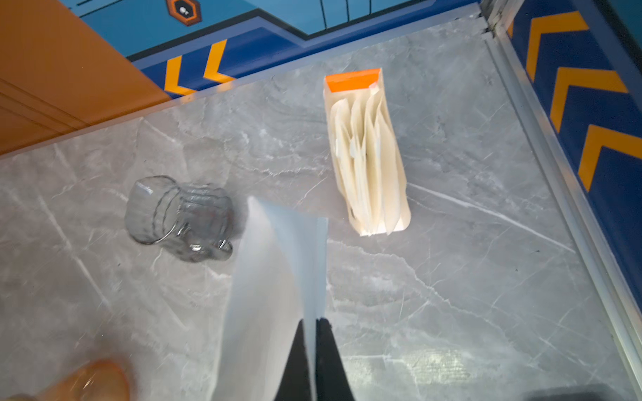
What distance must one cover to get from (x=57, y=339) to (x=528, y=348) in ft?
2.091

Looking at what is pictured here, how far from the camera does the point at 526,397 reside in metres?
0.243

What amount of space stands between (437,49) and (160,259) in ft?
1.690

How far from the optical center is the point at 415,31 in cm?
37.4

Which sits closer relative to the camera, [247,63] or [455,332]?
[455,332]

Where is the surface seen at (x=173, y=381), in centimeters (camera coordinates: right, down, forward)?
(-19.6, 22.5, 31.4)

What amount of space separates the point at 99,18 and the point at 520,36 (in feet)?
2.014

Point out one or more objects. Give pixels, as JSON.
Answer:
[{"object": "white paper filter", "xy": [270, 284]}]

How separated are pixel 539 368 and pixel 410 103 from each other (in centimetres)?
31.9

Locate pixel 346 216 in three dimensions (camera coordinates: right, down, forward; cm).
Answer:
(3.3, 2.0, 31.9)

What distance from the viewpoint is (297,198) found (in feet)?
1.117

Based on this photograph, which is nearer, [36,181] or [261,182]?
[261,182]

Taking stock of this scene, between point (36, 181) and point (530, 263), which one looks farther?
point (36, 181)

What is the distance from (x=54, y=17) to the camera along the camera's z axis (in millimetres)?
307

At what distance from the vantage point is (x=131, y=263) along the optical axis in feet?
1.213

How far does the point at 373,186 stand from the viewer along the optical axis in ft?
0.754

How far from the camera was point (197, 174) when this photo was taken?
0.385 meters

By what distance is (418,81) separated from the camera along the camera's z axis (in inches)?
13.65
